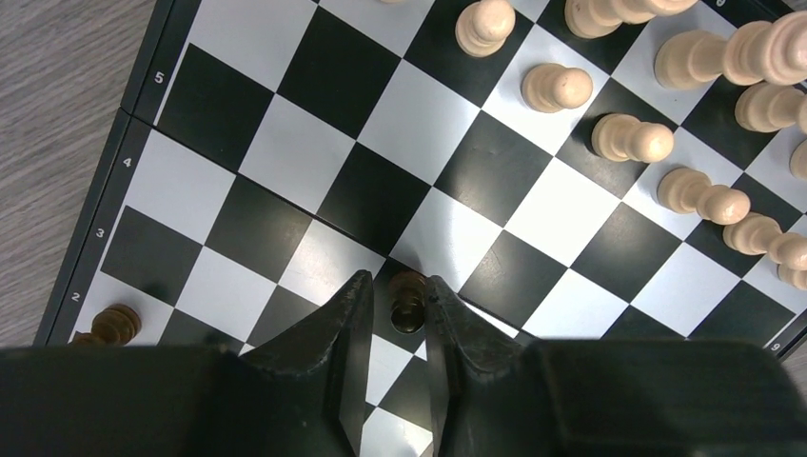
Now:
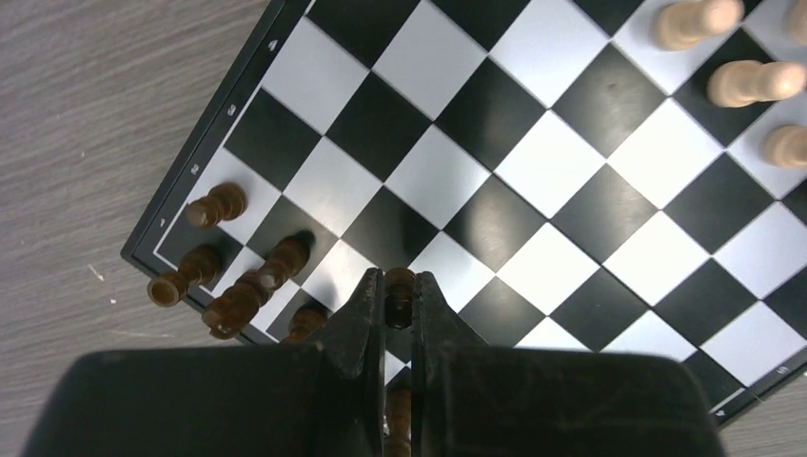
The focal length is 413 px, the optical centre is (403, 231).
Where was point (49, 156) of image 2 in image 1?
out of view
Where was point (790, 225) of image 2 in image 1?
[699, 260]
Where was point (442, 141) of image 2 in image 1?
[328, 233]
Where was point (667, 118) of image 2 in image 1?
[557, 175]
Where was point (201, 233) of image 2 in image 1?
hidden
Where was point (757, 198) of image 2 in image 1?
[663, 241]
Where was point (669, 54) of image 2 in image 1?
[541, 114]
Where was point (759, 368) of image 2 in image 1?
hidden
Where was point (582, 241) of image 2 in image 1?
[496, 308]
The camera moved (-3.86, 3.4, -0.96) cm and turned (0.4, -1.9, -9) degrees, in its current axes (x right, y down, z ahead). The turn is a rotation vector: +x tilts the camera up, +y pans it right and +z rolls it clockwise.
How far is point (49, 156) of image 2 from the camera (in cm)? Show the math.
In image 1: out of view, so can't triangulate
Estimated depth ≈ 19.9 cm
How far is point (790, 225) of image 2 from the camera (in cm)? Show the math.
In image 1: (699, 260)
Lens distortion: small
With the camera's turn undone = (699, 260) rotated by (-0.4, 1.9, 9) degrees = (712, 312)
Parallax in y = 312 - 225 = 87 px
Pixels from centre = 312 - 231 = 81 px
Depth = (focal length · move down - pixels from centre · move ahead) / parallax = (413 · 3.4 - 81 · (-0.96)) / 87 = (1404.2 - (-77.76)) / 87 = 1481.96 / 87 = 17.0 cm
